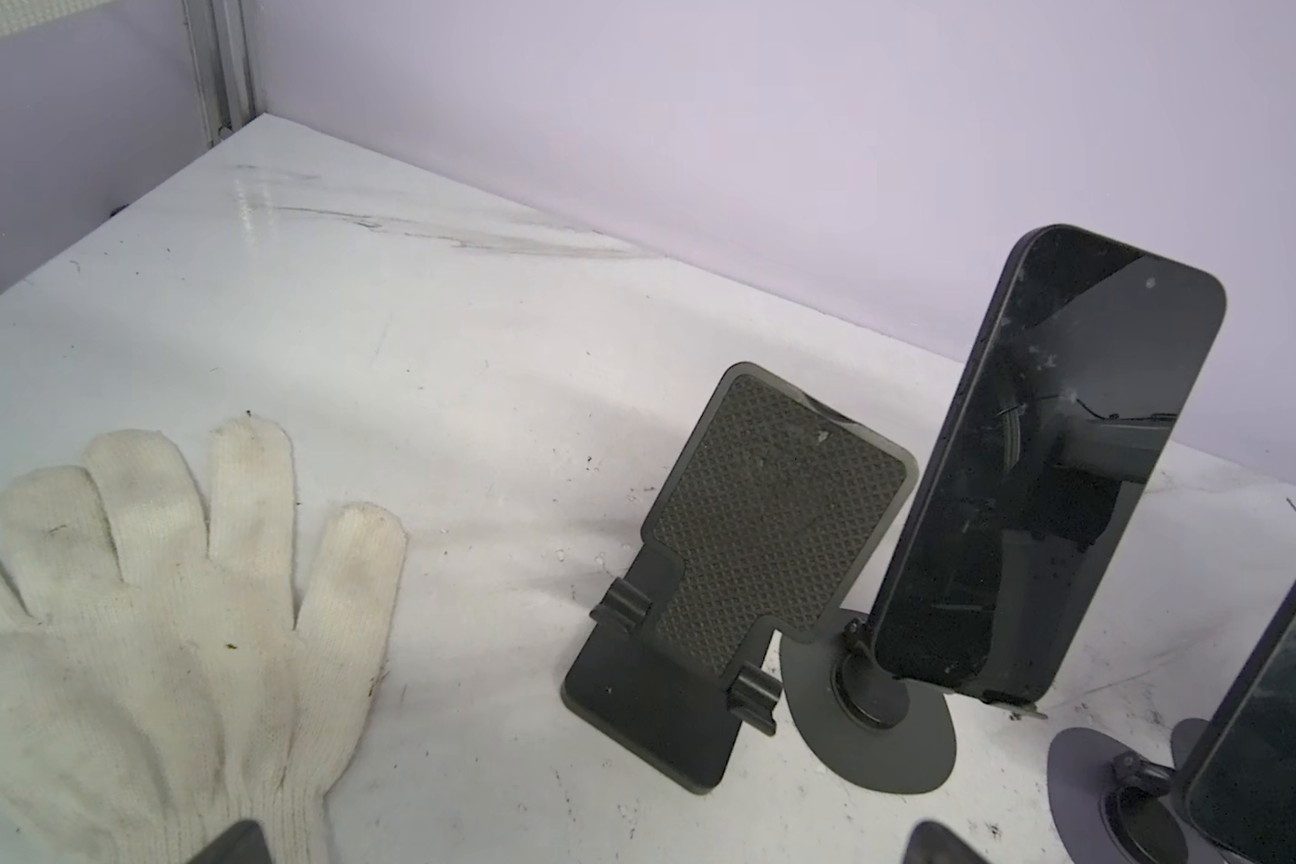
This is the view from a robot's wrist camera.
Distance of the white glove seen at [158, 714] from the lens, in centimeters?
20.5 centimeters
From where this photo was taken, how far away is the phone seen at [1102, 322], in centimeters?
19.8 centimeters
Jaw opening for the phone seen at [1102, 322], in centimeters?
7.3 centimeters
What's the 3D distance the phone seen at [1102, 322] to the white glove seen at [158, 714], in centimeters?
32.5 centimeters
